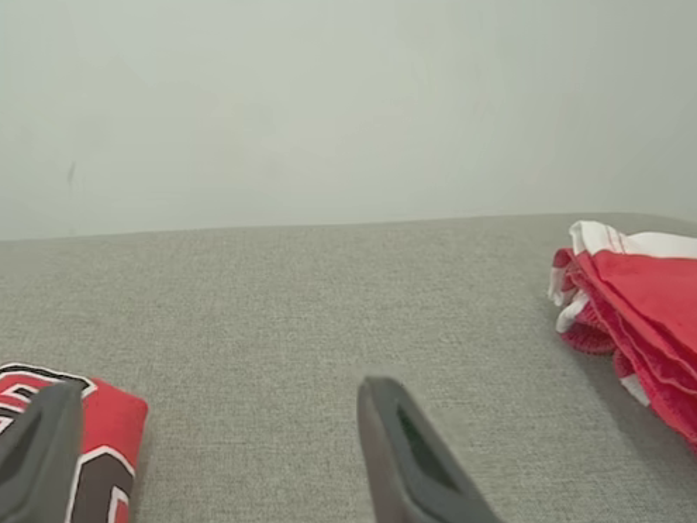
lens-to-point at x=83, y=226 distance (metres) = 0.63
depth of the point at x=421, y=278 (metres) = 0.40
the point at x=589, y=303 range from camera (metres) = 0.31
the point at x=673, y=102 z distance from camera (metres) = 0.66
